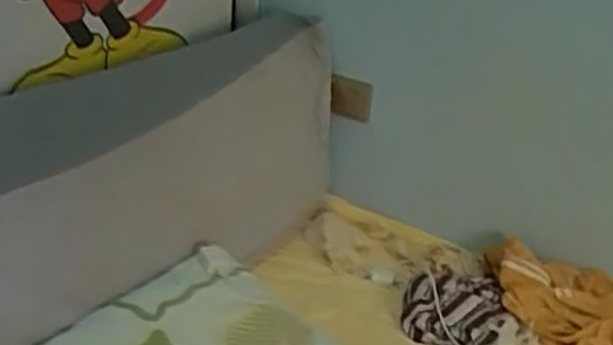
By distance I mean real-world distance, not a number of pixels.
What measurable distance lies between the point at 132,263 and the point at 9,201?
0.253 m

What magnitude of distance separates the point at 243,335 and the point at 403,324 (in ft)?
1.076

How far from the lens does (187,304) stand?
1338 mm

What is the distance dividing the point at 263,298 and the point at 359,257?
12.33 inches

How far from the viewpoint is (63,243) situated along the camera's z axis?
4.192 ft

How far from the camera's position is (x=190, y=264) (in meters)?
1.421

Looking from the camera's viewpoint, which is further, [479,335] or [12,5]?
[479,335]

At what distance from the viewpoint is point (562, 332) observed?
1494 millimetres

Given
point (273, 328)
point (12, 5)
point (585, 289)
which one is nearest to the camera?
point (12, 5)

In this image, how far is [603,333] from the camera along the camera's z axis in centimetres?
147.0

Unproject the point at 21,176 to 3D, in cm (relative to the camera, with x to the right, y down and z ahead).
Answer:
(-45.3, 0.6, 126.6)

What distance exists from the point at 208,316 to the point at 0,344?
0.335 meters

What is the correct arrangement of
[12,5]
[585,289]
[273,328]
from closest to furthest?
1. [12,5]
2. [273,328]
3. [585,289]

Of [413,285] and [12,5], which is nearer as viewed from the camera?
[12,5]

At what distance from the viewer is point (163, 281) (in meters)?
1.391

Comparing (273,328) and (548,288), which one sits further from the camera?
(548,288)

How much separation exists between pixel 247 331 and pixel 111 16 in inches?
22.53

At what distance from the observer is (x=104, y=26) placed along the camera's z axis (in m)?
1.330

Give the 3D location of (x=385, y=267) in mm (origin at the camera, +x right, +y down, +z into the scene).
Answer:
(160, 192, 1627)

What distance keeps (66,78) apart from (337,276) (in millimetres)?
653

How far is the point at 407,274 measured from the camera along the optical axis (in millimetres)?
1594

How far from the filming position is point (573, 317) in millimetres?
1505

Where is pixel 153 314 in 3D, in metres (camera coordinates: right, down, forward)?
(-0.252, 0.234, 1.318)
